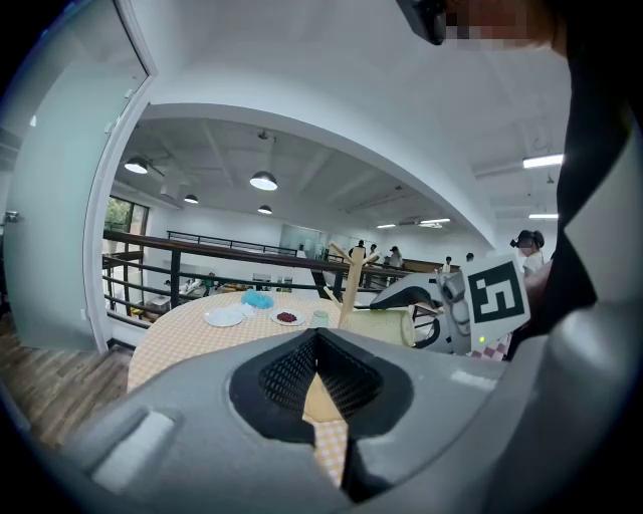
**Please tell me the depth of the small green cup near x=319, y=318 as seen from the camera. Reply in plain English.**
I'd estimate 50 centimeters.

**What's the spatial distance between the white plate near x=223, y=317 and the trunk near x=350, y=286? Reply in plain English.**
It's about 51 centimeters.

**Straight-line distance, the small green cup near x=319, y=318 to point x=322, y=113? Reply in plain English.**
Approximately 165 centimeters.

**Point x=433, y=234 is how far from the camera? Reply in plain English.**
It's roughly 540 centimeters from the lens.

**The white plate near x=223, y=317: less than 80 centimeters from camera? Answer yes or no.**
yes

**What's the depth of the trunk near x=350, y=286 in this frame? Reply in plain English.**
The trunk near x=350, y=286 sits about 26 centimeters away.

